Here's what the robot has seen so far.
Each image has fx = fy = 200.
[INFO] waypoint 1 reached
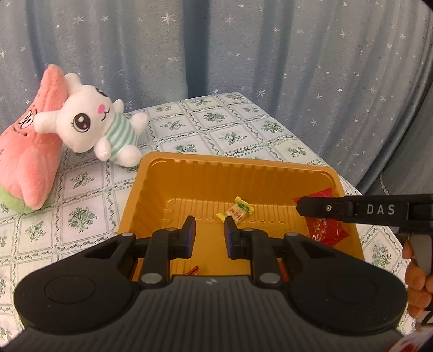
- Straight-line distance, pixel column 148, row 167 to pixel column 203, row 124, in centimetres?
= 23
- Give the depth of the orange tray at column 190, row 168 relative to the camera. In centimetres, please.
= 26
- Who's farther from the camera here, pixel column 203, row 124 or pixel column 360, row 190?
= pixel column 360, row 190
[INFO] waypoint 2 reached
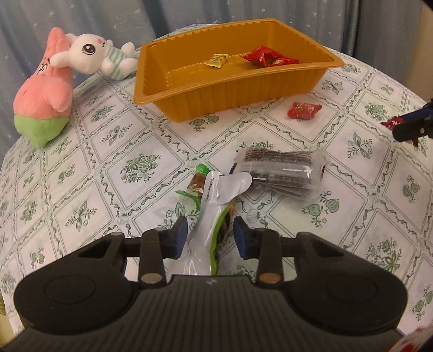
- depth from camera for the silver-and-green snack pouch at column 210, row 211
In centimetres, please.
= 16
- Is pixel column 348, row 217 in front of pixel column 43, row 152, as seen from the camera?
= yes
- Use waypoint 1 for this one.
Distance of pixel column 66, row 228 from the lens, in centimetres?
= 24
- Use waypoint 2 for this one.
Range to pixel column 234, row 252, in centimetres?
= 16
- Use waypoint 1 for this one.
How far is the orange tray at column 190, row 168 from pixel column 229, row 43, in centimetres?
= 44
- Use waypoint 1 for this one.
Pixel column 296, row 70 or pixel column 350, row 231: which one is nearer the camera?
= pixel column 350, row 231
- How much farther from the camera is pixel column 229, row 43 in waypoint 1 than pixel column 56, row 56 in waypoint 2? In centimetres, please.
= 24
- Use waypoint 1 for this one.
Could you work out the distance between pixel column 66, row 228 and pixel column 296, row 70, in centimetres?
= 75
